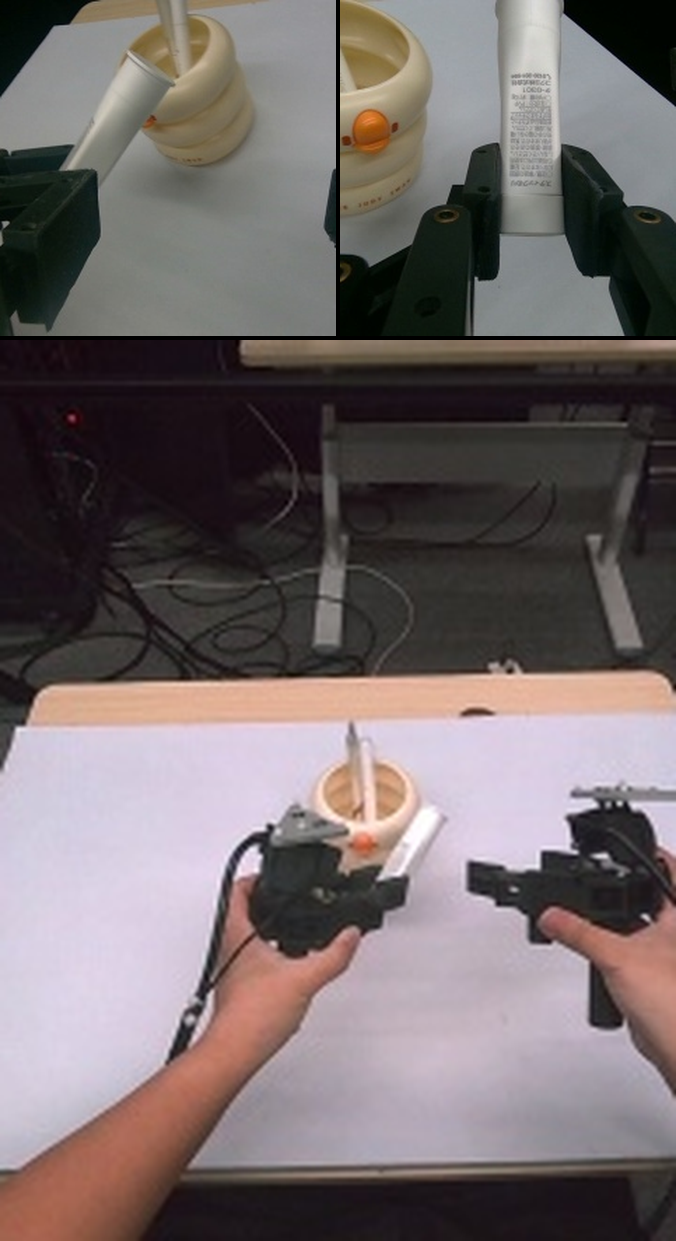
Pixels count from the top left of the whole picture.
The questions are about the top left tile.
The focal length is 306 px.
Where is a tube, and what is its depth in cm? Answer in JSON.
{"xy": [119, 119], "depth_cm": 13.9}
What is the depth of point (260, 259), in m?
0.22
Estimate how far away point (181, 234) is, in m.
0.26
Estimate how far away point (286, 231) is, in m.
0.23
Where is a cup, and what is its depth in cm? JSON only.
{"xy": [203, 105], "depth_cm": 22.2}
